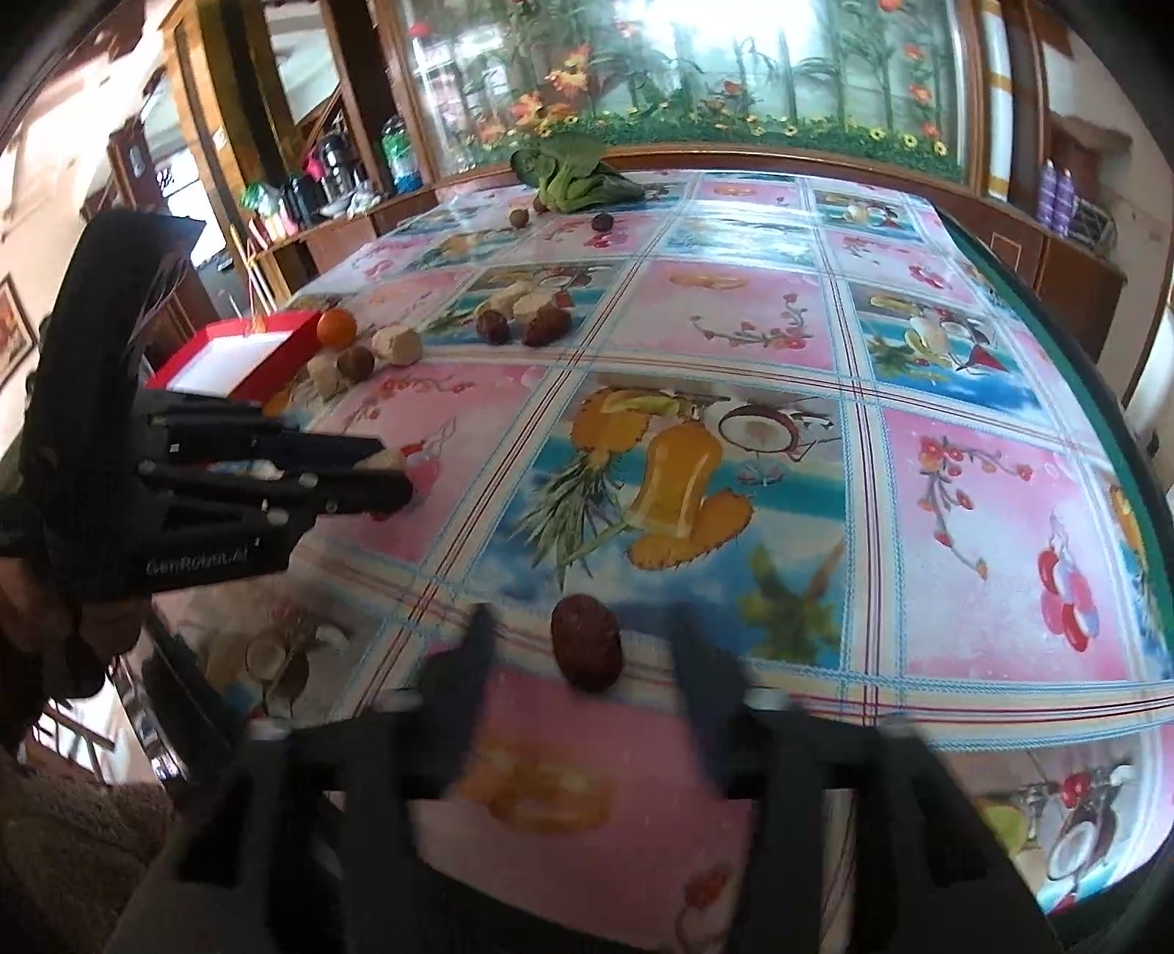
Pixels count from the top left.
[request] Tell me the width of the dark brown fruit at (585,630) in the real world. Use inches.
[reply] 0.7 inches
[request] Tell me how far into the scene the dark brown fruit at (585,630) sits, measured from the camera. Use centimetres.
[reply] 11.3 centimetres
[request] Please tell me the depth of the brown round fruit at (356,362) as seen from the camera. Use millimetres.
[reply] 251 millimetres
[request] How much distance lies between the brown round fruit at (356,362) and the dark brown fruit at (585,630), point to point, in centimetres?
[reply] 23.1 centimetres
